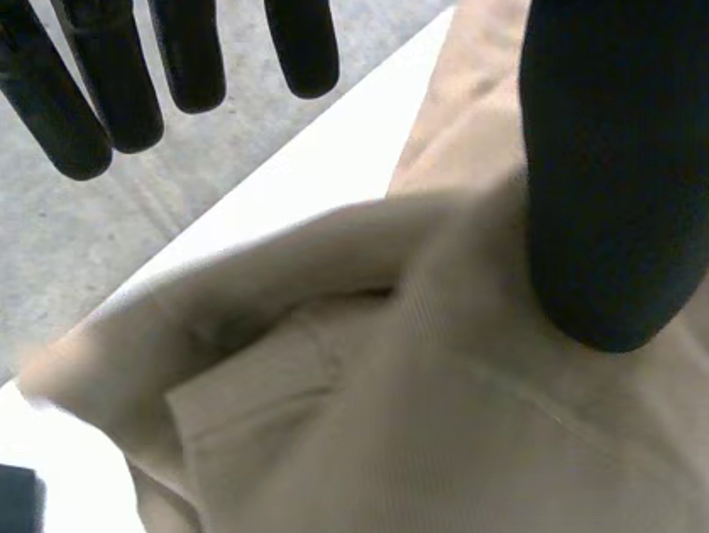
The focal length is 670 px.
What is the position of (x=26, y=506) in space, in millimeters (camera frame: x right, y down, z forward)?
(-151, 111, 292)

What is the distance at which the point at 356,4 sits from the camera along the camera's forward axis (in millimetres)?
648

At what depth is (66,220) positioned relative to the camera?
1.744 ft

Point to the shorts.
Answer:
(478, 493)

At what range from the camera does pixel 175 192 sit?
1.892ft

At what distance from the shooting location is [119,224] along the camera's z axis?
55.5cm

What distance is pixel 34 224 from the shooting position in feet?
1.701

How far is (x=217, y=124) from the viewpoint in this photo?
0.589m

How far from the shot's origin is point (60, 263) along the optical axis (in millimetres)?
534

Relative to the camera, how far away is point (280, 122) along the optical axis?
0.621 meters
